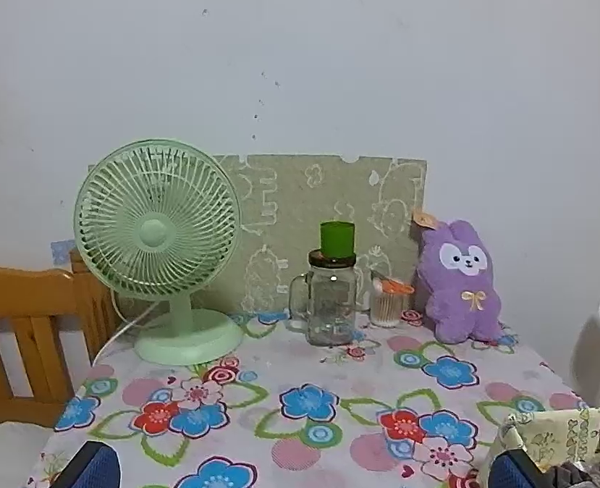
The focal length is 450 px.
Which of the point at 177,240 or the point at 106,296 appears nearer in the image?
the point at 177,240

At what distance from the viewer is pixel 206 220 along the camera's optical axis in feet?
1.761

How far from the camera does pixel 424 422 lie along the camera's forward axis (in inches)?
18.98

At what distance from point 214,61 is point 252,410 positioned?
545mm

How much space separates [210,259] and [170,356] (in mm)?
172

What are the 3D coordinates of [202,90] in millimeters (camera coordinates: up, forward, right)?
(259, 701, -160)

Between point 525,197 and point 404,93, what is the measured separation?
1.019 feet

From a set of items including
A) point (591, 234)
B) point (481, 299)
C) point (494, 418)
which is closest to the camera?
point (494, 418)

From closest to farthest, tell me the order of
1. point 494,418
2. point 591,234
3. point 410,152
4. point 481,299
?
point 494,418
point 481,299
point 410,152
point 591,234

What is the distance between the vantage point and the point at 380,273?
80.6 centimetres

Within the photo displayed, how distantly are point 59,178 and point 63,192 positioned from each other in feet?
0.085

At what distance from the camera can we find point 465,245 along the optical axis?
73.7 cm

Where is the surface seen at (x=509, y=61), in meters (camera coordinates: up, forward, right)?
(0.358, 0.723, 0.386)

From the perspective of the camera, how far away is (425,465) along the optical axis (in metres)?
0.410

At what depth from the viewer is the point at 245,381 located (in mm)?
576

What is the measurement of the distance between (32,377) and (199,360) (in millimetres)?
433

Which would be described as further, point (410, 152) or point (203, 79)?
point (410, 152)

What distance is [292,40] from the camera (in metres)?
0.693

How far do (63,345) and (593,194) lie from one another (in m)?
1.133

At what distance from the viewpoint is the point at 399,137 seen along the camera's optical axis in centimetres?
74.9

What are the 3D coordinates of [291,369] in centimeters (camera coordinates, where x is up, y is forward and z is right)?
(-17.5, 60.5, -1.2)

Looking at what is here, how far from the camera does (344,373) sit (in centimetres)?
59.5

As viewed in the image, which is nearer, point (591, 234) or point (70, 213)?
point (70, 213)
